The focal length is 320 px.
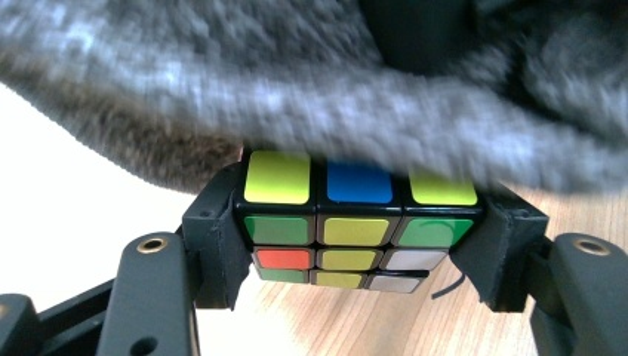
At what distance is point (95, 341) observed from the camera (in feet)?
0.203

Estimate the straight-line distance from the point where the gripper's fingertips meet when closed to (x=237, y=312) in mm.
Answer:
94

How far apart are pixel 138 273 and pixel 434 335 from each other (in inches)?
5.38

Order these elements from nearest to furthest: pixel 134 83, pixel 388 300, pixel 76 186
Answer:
pixel 134 83 → pixel 388 300 → pixel 76 186

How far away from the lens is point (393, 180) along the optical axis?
0.265ft

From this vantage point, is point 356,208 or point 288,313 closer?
point 356,208

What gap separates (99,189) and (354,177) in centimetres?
22.5

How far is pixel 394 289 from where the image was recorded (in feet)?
0.368

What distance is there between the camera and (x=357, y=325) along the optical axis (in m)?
0.155

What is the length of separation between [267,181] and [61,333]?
0.166 feet

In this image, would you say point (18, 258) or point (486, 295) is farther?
point (18, 258)

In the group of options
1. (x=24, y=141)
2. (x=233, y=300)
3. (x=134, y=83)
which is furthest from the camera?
(x=24, y=141)

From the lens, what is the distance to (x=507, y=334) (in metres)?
0.145

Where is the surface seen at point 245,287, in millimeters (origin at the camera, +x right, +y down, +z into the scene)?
(-37, 59, 174)

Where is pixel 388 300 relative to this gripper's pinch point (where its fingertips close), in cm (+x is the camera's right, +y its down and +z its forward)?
(2.8, 5.4, 4.7)

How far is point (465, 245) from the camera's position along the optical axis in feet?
0.287

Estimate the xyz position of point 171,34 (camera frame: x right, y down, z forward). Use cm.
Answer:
(-2.8, -2.8, 6.2)

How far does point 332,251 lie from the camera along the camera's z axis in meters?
0.091

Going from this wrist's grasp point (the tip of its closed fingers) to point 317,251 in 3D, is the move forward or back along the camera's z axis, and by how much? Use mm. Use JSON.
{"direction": "back", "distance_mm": 22}

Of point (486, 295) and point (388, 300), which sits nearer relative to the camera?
point (486, 295)

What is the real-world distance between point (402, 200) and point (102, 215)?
216 mm

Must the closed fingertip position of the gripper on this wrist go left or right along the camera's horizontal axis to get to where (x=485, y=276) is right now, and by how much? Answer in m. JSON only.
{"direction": "right", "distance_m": 0.032}

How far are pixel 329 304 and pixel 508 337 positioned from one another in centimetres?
8.3

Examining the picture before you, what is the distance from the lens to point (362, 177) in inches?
3.18

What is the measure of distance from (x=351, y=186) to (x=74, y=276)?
19.6cm

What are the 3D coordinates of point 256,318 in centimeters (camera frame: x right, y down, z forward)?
(-2.9, 7.1, 16.3)

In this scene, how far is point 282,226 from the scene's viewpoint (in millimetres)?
82
